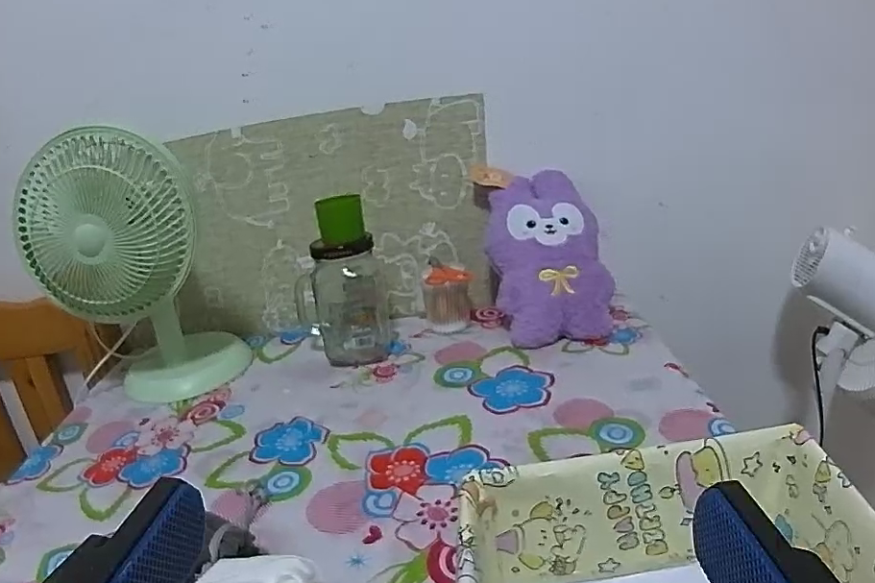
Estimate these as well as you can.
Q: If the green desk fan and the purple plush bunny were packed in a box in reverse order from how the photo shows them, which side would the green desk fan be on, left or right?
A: Right
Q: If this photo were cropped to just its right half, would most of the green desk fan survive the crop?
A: No
